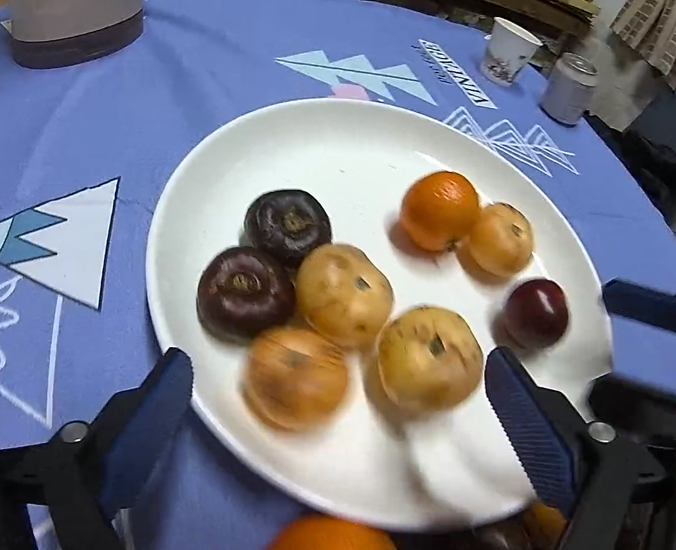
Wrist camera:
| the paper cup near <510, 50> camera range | 42 centimeters. |
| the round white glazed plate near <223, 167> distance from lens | 20 centimeters. |
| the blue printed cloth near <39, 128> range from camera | 21 centimeters. |
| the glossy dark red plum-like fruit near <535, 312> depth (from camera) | 18 centimeters. |
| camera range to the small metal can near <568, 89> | 41 centimeters. |
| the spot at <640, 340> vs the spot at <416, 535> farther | The spot at <640, 340>. |
